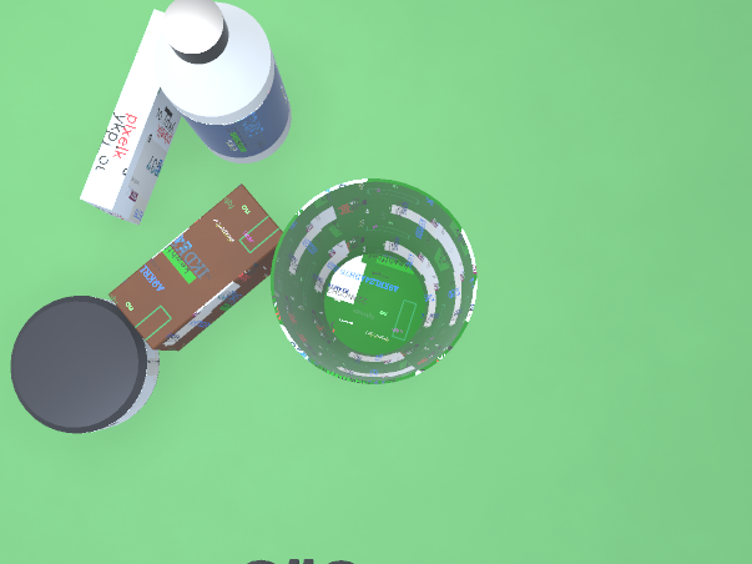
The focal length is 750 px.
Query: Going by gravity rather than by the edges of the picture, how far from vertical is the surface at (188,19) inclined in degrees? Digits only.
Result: 90
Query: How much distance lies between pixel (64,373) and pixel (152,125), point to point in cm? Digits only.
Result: 16.2
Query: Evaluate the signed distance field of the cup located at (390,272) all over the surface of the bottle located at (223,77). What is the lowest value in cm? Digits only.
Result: 7.6
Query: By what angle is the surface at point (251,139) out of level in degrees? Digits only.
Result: 90
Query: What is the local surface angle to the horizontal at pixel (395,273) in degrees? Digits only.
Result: 0
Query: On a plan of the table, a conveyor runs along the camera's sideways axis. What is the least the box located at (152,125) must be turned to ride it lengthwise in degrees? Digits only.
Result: 70
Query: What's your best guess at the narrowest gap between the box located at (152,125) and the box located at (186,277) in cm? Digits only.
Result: 4.0
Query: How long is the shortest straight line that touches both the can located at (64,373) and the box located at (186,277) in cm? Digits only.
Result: 0.4
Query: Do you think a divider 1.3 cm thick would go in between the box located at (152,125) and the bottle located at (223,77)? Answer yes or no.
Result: no
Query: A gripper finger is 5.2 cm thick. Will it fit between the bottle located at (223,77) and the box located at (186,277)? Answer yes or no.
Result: no
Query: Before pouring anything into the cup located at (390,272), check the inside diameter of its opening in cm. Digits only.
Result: 9.2
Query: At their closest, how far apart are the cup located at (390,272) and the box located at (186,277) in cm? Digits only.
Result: 1.9
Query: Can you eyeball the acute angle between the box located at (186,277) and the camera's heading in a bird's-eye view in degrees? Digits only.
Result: 51
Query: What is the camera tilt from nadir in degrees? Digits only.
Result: 6
